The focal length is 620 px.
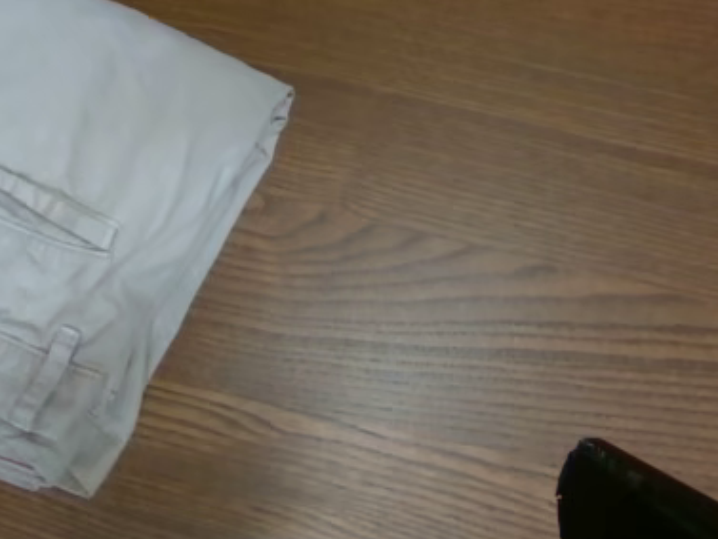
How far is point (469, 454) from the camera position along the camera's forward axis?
37.2cm

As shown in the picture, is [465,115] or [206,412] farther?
[465,115]

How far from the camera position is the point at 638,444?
15.42 inches

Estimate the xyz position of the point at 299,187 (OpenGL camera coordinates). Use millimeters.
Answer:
(-38, 51, -386)

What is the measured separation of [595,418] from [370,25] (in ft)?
0.934

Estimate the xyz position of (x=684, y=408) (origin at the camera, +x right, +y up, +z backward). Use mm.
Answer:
(192, -82, -401)

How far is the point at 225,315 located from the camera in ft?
1.188

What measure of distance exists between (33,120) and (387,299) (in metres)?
0.230

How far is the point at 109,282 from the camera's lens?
311mm

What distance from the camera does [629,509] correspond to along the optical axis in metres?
0.085

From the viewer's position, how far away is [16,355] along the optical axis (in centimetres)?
29.8

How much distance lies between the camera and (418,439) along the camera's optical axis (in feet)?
1.209

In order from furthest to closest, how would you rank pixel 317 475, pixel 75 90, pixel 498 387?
pixel 498 387 > pixel 317 475 > pixel 75 90

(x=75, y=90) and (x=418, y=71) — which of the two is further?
(x=418, y=71)

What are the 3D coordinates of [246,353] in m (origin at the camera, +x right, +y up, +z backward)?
(-0.067, -0.049, -0.360)

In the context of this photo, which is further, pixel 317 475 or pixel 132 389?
pixel 317 475

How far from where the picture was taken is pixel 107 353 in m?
0.310

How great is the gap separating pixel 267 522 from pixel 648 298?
0.268 m

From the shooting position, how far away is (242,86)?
33.3 centimetres

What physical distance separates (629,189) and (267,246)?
0.779 feet

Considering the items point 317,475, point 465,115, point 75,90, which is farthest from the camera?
point 465,115

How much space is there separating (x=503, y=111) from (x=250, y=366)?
0.767ft

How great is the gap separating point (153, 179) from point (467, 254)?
196 mm
